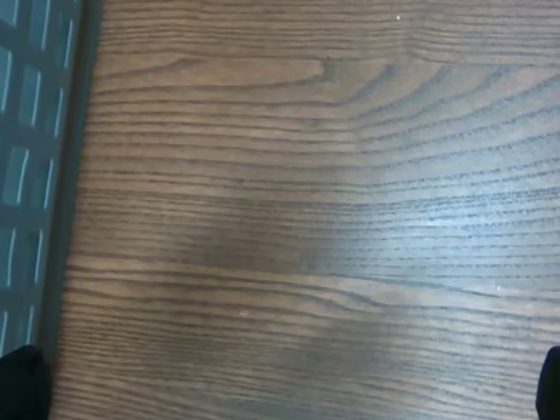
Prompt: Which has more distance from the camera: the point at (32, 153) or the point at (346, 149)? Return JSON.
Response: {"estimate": "point at (346, 149)"}

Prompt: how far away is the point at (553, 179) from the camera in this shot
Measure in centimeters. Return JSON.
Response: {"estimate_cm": 24.2}

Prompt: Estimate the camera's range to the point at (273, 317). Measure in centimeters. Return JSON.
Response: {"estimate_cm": 25.6}

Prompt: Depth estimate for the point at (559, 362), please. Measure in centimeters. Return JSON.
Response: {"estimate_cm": 7.8}

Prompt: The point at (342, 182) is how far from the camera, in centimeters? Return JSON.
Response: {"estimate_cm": 25.8}

